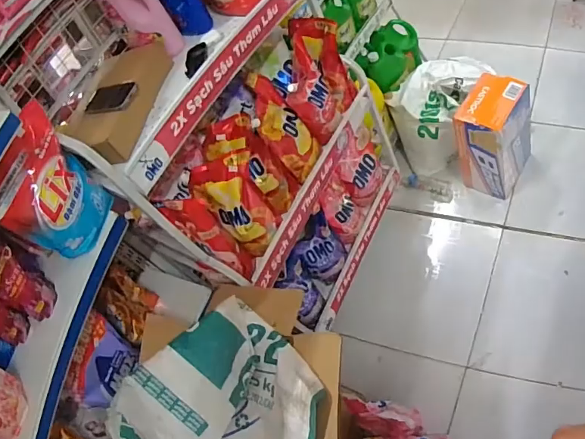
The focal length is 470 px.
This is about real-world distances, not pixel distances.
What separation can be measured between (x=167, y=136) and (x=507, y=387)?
1137 millimetres

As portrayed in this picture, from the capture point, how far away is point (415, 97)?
1626mm

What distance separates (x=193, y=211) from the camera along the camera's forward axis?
978mm

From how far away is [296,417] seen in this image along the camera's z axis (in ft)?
2.670

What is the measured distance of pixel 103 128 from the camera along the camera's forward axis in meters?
0.944

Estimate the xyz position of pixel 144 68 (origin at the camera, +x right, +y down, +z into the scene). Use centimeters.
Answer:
(-36.0, -32.9, 100.8)

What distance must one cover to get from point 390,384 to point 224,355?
2.317ft

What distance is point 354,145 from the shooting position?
1468 mm

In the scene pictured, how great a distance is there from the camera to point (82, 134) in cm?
100.6

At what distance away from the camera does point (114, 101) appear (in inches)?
36.92

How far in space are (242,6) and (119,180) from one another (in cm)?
49.1

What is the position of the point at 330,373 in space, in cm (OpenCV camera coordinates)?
(5.9, 28.2, 83.1)

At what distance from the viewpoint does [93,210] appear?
0.898m

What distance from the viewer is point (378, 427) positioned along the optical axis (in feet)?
3.747

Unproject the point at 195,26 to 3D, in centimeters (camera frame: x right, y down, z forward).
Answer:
(-26.9, -46.2, 108.8)
